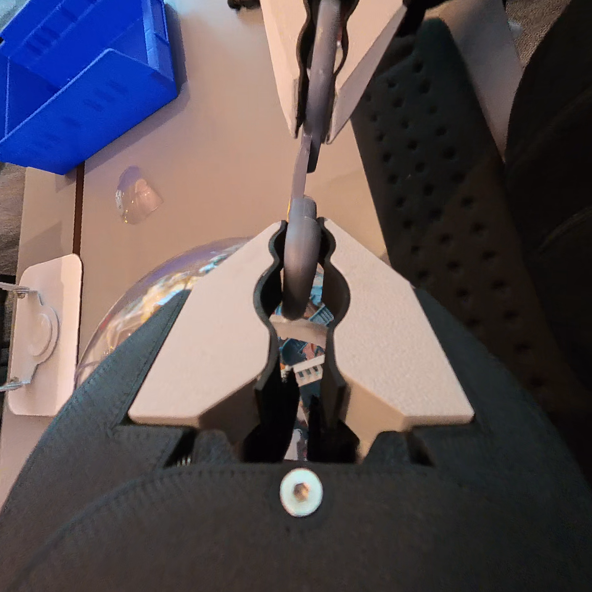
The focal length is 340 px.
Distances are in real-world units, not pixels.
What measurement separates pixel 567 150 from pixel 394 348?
0.148 meters

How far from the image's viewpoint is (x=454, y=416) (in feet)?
0.214

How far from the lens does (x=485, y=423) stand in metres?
0.064

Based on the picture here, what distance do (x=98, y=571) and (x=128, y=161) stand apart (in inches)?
20.92

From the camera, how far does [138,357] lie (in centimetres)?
7.8

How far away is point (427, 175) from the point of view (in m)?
0.257

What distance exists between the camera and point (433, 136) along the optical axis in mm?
255

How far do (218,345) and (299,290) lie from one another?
0.038m

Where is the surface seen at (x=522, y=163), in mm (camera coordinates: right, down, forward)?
(128, -76, 181)

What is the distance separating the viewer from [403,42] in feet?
0.889

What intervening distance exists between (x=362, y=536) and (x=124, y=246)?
48.8 cm

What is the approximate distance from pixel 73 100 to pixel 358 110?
358 millimetres

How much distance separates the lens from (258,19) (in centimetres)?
37.9

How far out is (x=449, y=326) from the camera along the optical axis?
8.3 cm

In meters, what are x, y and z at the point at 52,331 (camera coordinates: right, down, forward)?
(-0.351, 0.047, 0.508)

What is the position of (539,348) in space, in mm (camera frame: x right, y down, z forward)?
(156, 32, 218)

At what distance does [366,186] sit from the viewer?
30.3 centimetres

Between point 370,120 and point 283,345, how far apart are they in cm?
20.9
